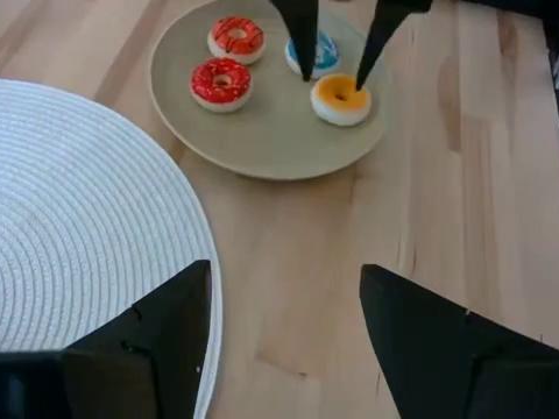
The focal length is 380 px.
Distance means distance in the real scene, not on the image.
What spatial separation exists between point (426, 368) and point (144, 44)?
0.349m

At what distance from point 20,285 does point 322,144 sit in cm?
23.5

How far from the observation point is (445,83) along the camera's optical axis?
37.1 centimetres

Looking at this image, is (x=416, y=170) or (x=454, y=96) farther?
(x=454, y=96)

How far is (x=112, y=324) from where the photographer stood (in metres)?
0.069

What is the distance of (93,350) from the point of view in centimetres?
5.9

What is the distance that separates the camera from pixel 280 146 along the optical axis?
0.986ft

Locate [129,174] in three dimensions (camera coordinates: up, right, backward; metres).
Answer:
(0.026, -0.111, -0.272)

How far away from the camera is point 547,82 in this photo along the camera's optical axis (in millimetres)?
394

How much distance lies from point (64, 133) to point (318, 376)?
253 mm

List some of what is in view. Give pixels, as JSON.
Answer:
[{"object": "blue donut", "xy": [320, 52]}]

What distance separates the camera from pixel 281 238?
0.270 m

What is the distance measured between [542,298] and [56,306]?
334 millimetres

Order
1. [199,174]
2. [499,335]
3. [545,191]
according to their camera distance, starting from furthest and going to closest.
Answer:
[545,191] > [199,174] > [499,335]

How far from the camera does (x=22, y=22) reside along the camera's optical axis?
0.323m

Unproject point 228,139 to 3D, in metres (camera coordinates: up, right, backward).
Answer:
(0.055, -0.040, -0.294)

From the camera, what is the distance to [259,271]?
0.841ft

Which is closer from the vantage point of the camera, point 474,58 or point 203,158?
point 203,158
